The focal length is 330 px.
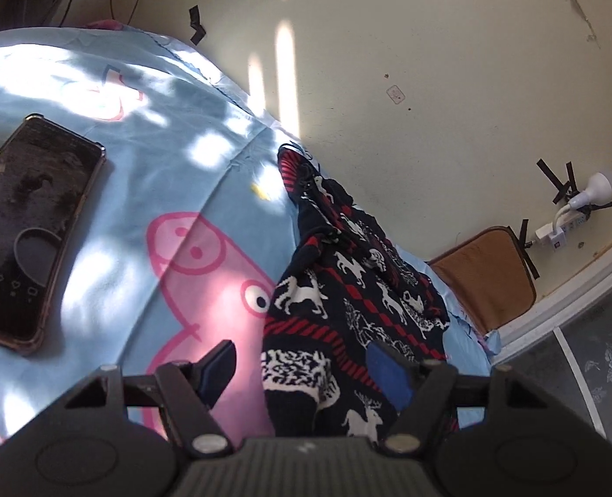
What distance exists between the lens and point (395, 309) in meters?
0.45

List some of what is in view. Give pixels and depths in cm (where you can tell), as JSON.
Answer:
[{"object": "phone", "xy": [18, 241]}, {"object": "brown cushion", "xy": [484, 276], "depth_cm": 73.7}, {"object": "light blue sheet", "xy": [131, 144], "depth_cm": 23.9}, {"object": "dark reindeer sweater", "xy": [354, 285], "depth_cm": 37.7}]

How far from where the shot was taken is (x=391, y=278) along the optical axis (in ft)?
1.56

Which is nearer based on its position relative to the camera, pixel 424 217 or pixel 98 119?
pixel 98 119

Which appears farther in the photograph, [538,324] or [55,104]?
[538,324]

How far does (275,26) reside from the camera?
0.48 metres

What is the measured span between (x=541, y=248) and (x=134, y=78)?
929mm

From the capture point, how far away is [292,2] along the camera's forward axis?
17.83 inches

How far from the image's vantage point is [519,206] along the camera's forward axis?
25.40 inches

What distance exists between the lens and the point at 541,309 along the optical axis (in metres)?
0.79

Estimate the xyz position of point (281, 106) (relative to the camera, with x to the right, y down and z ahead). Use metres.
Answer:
(-0.045, -0.267, 0.570)

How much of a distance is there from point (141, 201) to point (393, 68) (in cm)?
50.3

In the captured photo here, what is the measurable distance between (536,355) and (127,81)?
113.2cm

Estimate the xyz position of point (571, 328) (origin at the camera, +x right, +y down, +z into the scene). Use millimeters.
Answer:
(795, 224, 714)

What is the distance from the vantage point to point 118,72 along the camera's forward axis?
0.909 feet

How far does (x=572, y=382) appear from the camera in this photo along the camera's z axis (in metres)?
0.63

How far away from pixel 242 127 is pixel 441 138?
38.5cm

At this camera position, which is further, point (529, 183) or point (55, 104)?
point (529, 183)
